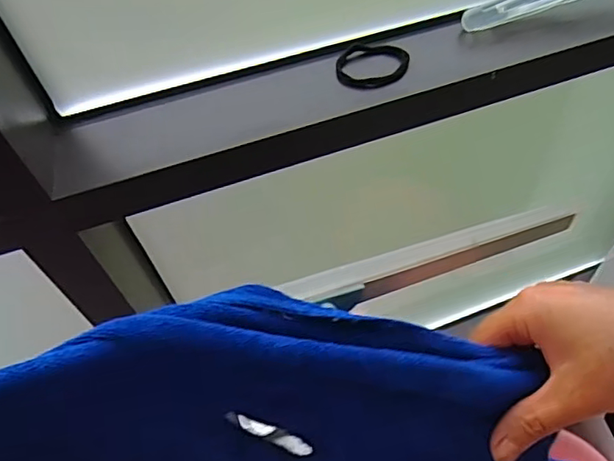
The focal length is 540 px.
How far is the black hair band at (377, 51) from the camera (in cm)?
46.5
